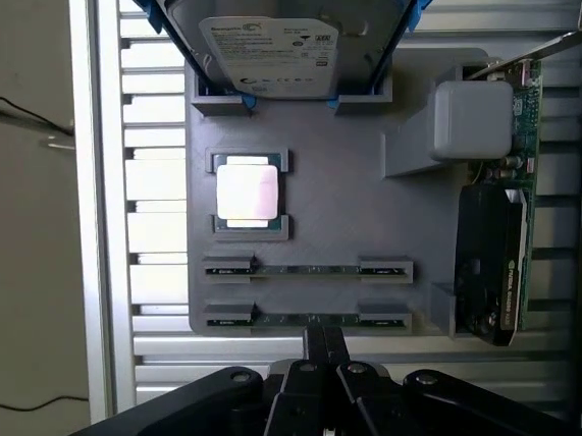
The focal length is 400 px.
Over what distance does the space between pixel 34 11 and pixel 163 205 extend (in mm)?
1199

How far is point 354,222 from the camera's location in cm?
29.2

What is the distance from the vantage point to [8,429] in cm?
122.4

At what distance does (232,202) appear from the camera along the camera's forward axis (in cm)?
27.9

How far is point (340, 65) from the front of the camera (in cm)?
22.0

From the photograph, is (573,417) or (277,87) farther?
(573,417)

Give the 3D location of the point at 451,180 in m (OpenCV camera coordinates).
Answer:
(0.115, -0.027, 0.288)

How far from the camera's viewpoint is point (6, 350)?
1.21 meters

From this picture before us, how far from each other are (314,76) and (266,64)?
0.03m

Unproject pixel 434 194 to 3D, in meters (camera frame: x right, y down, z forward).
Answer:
(0.104, -0.017, 0.289)

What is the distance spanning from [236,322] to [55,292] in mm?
1136

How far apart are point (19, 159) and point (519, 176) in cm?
132.7

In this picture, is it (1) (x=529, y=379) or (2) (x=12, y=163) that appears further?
(2) (x=12, y=163)

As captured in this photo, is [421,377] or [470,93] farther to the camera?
[470,93]

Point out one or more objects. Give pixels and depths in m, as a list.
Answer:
- silver hard drive [272, 41]: 0.189 m
- square silver processor [247, 193]: 0.279 m
- green graphics card [495, 275]: 0.225 m
- ram [307, 270]: 0.288 m
- grey plastic fixture plate [323, 200]: 0.292 m

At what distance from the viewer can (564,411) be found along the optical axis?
0.30 metres

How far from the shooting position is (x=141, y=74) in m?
0.30

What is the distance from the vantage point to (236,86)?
0.25 metres
